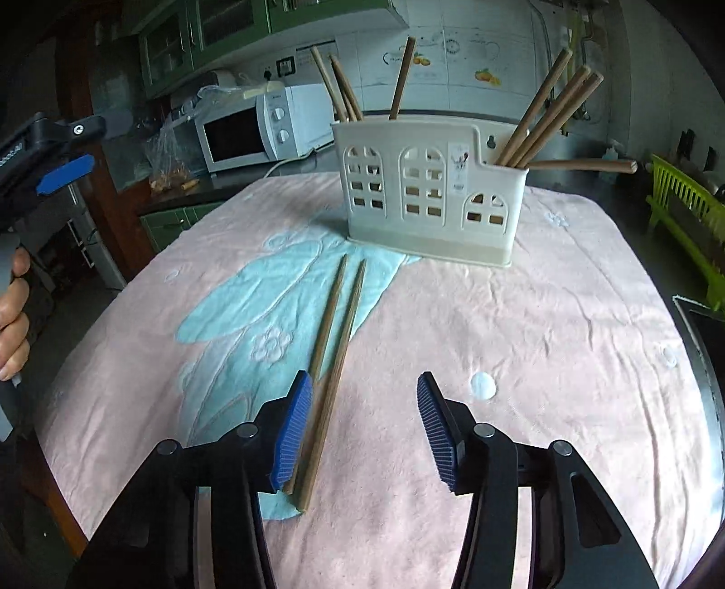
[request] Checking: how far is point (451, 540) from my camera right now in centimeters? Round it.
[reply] 11
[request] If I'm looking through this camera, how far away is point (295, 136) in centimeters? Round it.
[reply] 70
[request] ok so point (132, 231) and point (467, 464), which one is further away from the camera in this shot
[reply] point (132, 231)
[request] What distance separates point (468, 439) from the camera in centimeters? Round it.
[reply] 7
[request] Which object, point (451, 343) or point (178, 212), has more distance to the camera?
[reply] point (178, 212)
